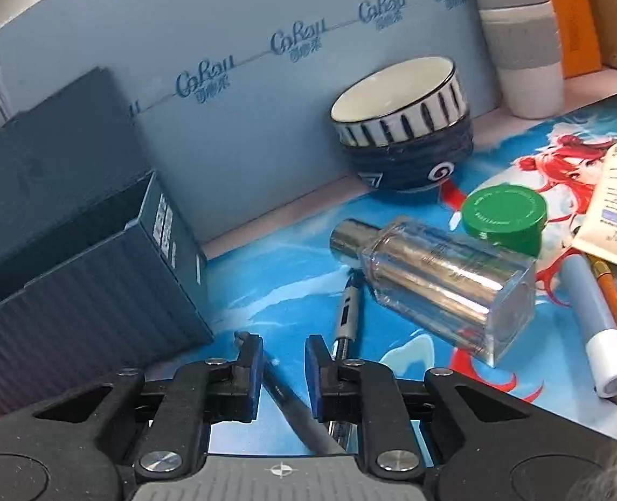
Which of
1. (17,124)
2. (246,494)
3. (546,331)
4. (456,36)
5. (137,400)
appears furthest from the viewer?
(456,36)

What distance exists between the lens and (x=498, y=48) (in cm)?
33.2

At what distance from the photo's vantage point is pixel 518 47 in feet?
1.020

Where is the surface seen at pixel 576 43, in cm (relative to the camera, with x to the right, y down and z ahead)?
(36.2, -27.0, 39.3)

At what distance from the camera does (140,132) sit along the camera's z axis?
30.9cm

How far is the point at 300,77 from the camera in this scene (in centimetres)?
32.9

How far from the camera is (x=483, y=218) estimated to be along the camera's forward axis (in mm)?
195

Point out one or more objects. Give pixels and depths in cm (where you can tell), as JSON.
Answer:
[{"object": "glass bottle", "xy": [439, 279]}, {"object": "black pen", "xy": [293, 408], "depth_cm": 18.9}, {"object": "grey cup", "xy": [522, 47], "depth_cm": 30.8}]

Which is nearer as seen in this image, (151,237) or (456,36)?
(151,237)

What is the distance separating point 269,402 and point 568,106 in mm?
415

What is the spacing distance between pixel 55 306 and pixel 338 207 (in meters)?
0.233

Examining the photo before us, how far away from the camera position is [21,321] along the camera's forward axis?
8.22 inches

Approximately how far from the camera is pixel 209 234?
37.1cm

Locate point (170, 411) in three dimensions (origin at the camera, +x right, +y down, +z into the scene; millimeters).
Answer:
(-26, 31, 70)

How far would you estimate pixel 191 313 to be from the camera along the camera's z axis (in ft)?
0.780

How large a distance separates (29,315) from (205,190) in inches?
7.50

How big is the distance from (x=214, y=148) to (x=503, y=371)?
11.11 inches

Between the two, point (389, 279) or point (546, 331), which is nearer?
point (546, 331)
